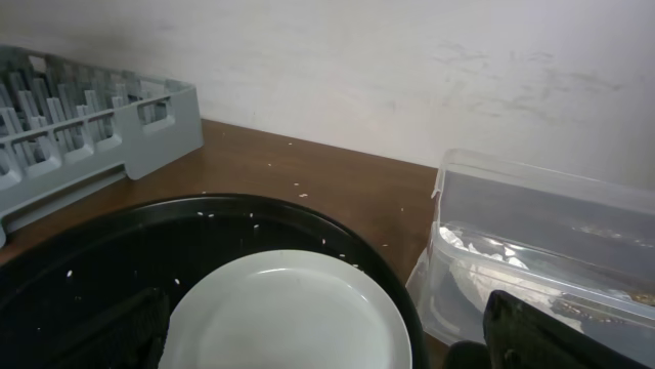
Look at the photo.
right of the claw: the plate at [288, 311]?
No
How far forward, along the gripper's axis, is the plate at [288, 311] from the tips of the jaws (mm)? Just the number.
146
